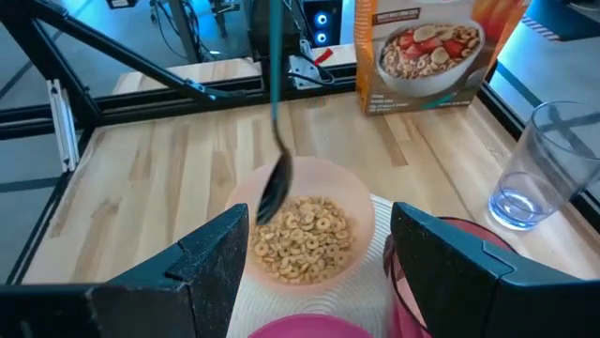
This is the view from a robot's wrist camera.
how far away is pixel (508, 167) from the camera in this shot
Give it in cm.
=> 36.1 centimeters
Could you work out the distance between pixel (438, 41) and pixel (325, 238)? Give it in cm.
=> 34.1 centimeters
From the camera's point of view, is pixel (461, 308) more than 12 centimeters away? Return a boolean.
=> false
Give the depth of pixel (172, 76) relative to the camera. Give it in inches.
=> 21.4 inches
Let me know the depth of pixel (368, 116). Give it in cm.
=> 55.3 centimeters
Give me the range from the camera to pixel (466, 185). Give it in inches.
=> 17.2 inches
